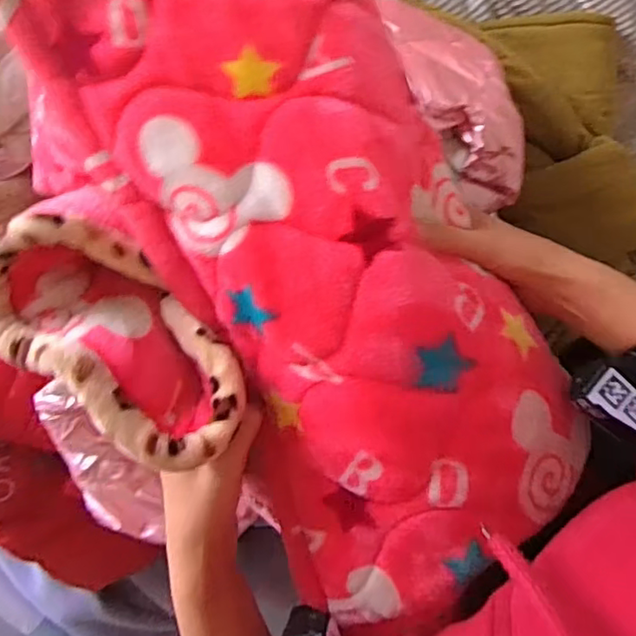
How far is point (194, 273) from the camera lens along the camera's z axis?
1.165 ft

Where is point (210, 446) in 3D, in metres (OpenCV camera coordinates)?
(-0.057, 0.066, 0.338)

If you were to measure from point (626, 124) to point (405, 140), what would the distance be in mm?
589

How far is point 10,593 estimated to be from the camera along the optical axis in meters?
0.81

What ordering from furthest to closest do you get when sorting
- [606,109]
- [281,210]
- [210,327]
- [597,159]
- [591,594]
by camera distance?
[606,109] > [597,159] > [210,327] > [281,210] > [591,594]

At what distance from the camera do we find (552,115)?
0.68 m

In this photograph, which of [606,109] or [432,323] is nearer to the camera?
[432,323]

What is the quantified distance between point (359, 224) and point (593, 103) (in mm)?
573

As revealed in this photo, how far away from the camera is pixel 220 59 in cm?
31.9

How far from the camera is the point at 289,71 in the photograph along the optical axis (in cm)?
32.0

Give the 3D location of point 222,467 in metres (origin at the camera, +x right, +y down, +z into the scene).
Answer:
(-0.055, 0.084, 0.371)

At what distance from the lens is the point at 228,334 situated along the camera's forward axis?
1.205ft

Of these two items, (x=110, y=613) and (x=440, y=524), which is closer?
(x=440, y=524)

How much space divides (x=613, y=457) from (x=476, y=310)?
0.549 feet

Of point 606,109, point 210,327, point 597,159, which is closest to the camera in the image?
point 210,327

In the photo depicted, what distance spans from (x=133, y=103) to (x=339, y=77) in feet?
0.39

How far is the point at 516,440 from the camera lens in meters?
0.36

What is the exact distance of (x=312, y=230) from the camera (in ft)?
1.06

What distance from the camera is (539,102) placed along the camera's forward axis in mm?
675

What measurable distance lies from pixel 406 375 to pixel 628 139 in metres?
0.64

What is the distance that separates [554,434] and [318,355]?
0.16m

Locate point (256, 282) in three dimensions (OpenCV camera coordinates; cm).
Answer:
(-3.4, -2.2, 33.7)

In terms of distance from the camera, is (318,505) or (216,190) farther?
(318,505)
